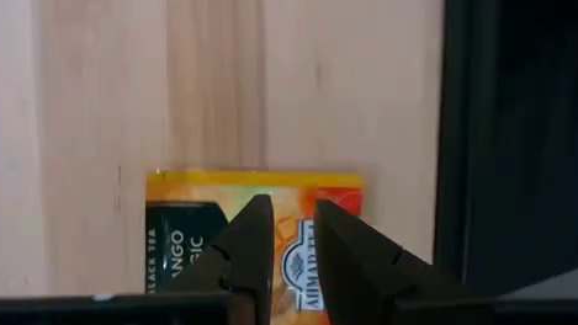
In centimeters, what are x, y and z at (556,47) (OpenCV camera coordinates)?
(10.4, -4.5, 15.9)

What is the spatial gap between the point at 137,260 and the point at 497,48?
0.523 ft

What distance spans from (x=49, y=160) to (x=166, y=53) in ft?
0.189

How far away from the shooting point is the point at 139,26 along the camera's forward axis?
0.137m

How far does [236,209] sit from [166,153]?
34 millimetres

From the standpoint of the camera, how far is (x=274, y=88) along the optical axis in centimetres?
14.8

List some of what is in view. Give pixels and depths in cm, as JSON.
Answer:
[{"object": "yellow-orange tea sachet", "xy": [290, 230], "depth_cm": 15.6}]

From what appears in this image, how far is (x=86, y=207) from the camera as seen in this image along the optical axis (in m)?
0.143

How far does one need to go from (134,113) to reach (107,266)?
59 millimetres

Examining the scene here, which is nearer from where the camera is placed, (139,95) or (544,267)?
(139,95)

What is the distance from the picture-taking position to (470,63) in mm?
156

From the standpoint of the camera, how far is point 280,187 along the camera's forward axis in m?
0.153

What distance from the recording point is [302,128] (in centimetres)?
15.2

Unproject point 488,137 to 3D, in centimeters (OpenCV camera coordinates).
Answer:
(7.8, -1.0, 16.2)

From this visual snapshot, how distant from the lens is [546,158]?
0.548ft

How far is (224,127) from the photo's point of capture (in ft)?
0.483
